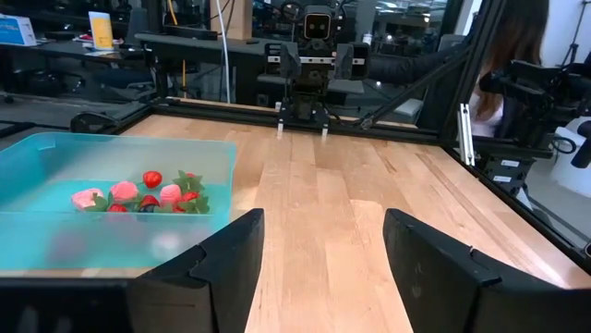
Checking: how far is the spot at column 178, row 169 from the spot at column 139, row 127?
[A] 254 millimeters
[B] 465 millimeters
[A]
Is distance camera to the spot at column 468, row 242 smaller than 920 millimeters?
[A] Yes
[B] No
[A]
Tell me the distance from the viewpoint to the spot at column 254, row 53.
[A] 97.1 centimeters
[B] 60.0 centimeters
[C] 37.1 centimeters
[A]
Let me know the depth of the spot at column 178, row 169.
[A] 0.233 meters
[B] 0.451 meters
[B]
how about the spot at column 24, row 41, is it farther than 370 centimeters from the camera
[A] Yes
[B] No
[B]
